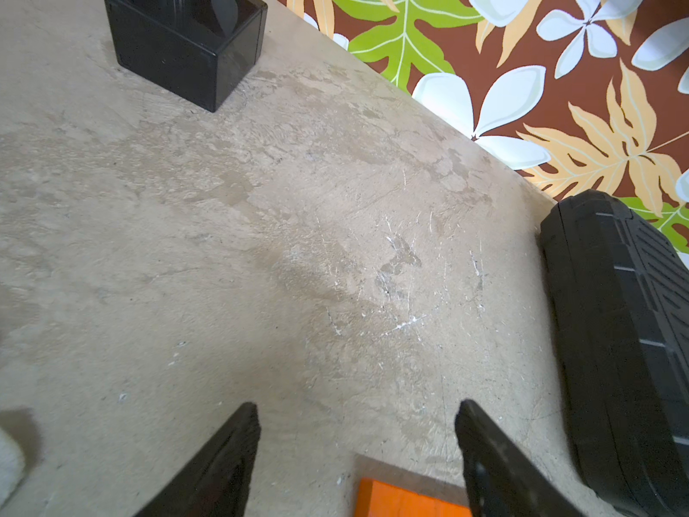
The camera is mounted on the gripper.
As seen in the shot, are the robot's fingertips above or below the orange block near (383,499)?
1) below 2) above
2
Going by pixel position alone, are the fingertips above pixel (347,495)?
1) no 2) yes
2
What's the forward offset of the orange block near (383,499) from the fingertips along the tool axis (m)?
0.013 metres
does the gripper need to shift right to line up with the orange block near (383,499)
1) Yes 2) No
1
